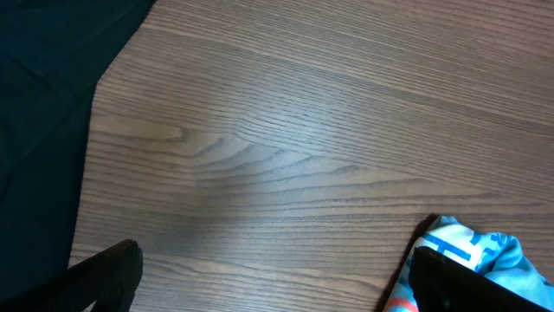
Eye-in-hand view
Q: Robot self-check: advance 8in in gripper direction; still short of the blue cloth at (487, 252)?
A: nope
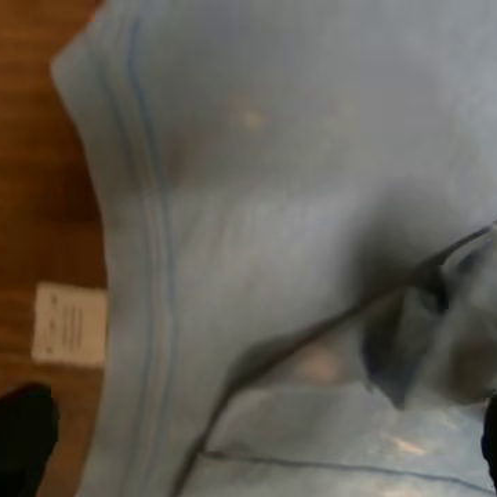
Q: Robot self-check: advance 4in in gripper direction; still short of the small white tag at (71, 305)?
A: nope
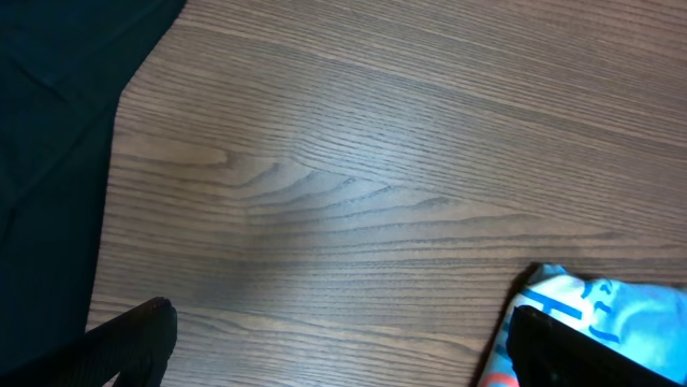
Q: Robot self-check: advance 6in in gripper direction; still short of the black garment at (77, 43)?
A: yep
